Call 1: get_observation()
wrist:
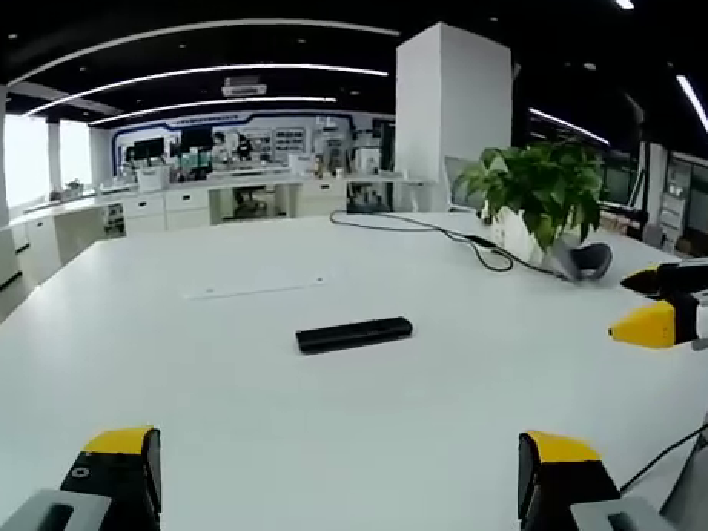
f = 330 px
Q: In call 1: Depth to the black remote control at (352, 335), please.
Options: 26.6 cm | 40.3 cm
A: 40.3 cm
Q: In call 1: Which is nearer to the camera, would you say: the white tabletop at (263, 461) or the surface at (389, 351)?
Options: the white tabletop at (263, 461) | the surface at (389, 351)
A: the white tabletop at (263, 461)
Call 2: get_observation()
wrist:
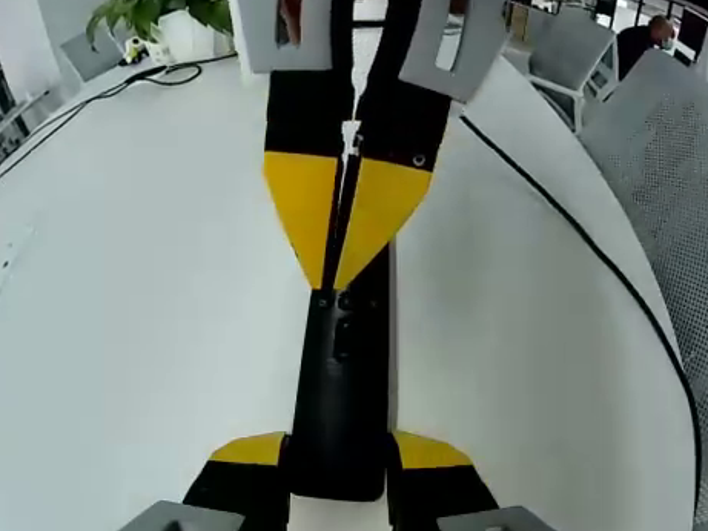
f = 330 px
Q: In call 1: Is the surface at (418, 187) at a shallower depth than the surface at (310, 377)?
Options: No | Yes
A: No
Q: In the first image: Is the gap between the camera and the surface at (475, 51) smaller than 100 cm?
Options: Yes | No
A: No
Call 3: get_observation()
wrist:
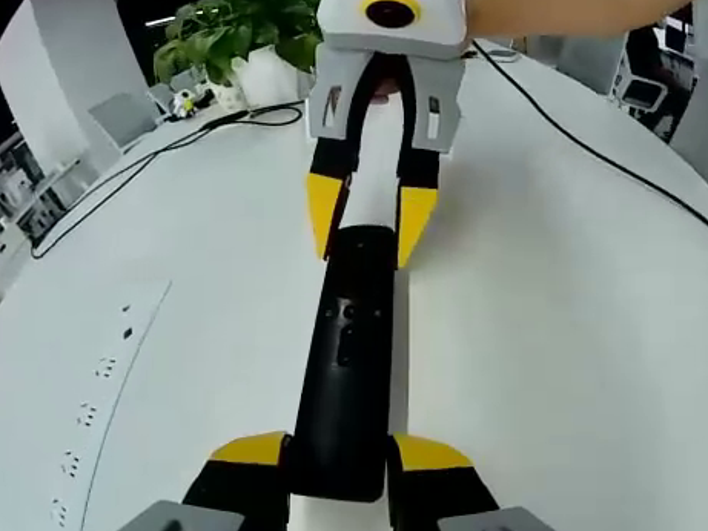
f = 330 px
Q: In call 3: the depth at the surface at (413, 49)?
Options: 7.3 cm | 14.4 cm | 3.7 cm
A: 14.4 cm
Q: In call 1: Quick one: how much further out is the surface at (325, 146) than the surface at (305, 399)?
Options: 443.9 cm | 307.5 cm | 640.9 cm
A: 307.5 cm
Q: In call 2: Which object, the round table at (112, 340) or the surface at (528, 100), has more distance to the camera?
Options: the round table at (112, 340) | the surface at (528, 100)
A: the surface at (528, 100)
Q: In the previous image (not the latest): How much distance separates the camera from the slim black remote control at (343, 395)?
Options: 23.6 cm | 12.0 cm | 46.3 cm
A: 12.0 cm
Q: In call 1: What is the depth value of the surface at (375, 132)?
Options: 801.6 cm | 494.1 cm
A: 494.1 cm
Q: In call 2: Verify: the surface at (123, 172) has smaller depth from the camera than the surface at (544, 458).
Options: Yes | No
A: No
